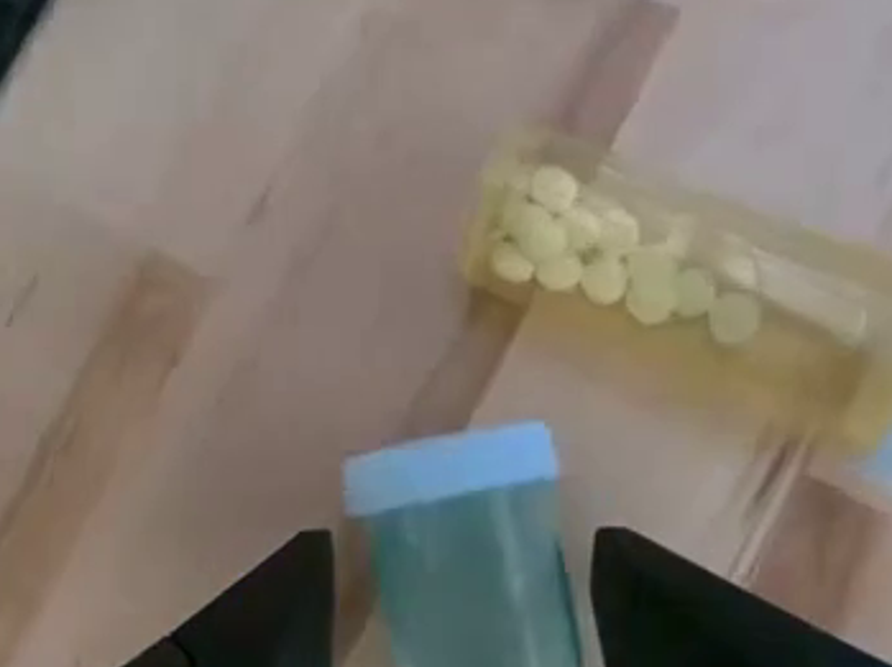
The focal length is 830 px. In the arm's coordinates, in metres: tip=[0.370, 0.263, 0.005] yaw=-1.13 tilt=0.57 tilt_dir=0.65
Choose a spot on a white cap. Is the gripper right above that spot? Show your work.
White cap: at (492, 458)
Where the gripper would land: (478, 560)
Error right in the picture ≈ 0.002 m
Error up in the picture ≈ 0.013 m
Picture right, in the arm's axes = (cos(yaw), sin(yaw)) = (cos(-1.13), sin(-1.13)) = (0.427, -0.904)
Picture up, in the arm's axes = (-sin(yaw), cos(yaw)) = (0.904, 0.427)
Move = error right * picture right + error up * picture up = 0.002 * (0.427, -0.904) + 0.013 * (0.904, 0.427) = (0.013, 0.004) m
Target = tip + move = (0.370, 0.263) + (0.013, 0.004) = (0.383, 0.267) m
Length of the move = sqrt(0.013^2 + 0.004^2) = 0.014 m
Lined up (within 0.02 m)? 0.014 < 0.02, so yes
